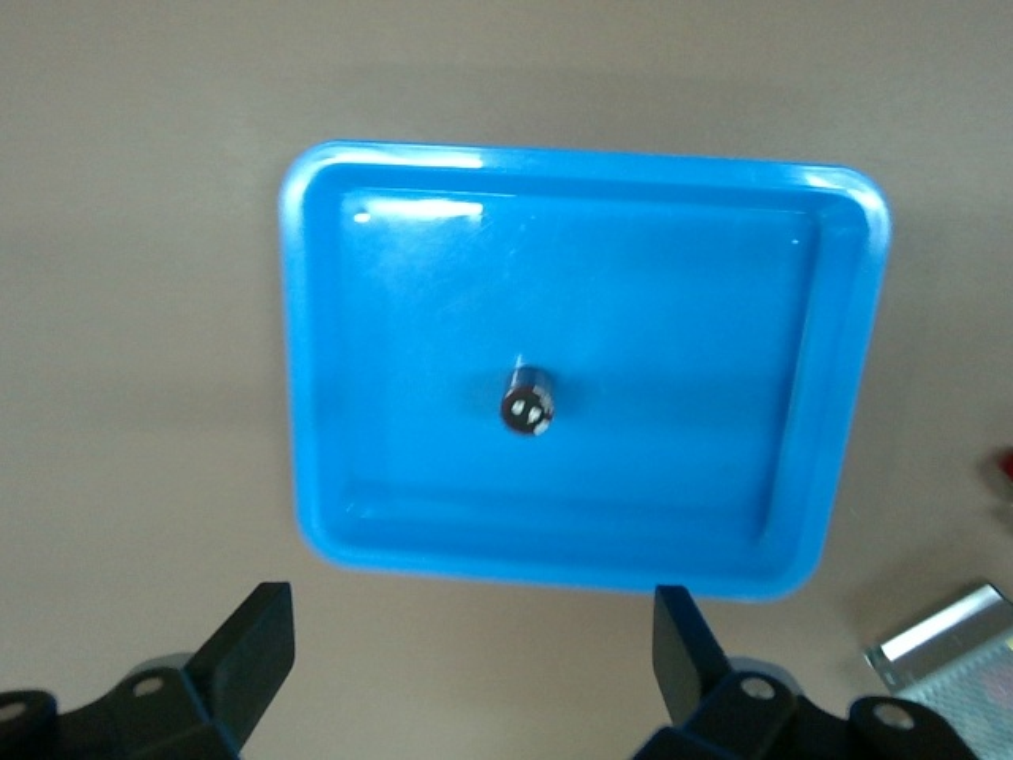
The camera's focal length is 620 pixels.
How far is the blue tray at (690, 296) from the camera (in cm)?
36.2
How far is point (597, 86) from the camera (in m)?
0.340
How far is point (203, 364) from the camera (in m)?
0.397
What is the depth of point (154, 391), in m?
0.403
